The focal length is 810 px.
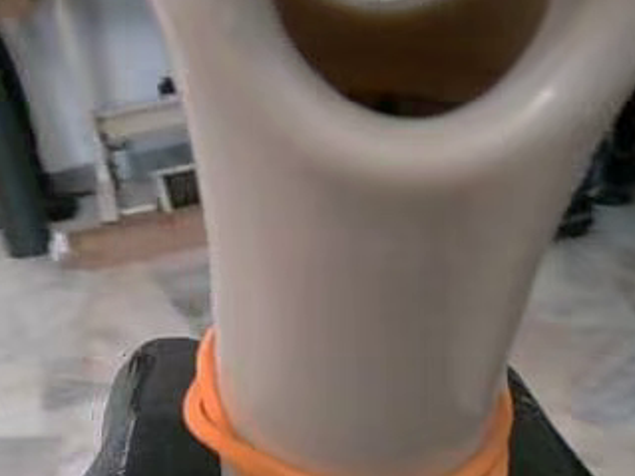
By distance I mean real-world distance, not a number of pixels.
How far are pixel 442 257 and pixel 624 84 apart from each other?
1.9 cm

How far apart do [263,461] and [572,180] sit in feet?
0.111

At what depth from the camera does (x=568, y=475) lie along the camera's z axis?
0.244 ft

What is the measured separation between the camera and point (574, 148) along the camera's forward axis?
0.065 metres

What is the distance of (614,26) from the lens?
6.2cm

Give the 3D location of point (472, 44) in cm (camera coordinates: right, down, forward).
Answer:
(1.3, -1.6, 7.3)

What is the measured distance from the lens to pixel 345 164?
60mm

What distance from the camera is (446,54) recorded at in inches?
2.94

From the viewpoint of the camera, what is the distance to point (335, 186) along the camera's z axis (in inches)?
2.41

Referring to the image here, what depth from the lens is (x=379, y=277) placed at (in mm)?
65

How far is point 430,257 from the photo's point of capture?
0.211 feet

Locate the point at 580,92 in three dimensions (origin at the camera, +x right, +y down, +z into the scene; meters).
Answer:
(0.019, -0.011, 0.063)

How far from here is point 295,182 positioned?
0.062 metres

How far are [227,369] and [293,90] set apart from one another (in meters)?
0.021

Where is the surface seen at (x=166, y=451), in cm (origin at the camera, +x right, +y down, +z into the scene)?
(-1.3, 1.9, 7.0)
